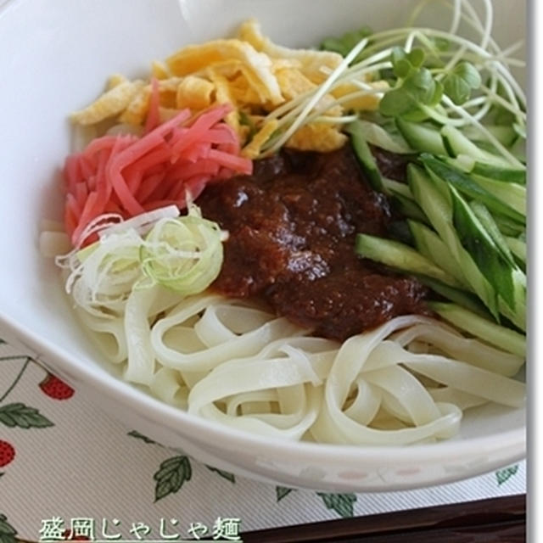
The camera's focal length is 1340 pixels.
1. the brown meat miso sauce at (310,242) broader than 1 inch
Reply YES or NO.
YES
2. Work out whether the yellow omelette strip at (228,53) or the sliced green onion at (182,253) is the more distant one. Reply in plain English.
That's the yellow omelette strip.
3. What's the end-to-end length of the julienned cucumber at (446,231)? Reply in plain English.
My estimate is 2.2 inches.
4. Edge to edge, how wide is the yellow omelette strip at (228,53)? Reply in plain English.
Approximately 0.3 inches.
5. Any idea how wide the sliced green onion at (182,253) is? Reply in plain English.
I'd put it at 1.0 inches.
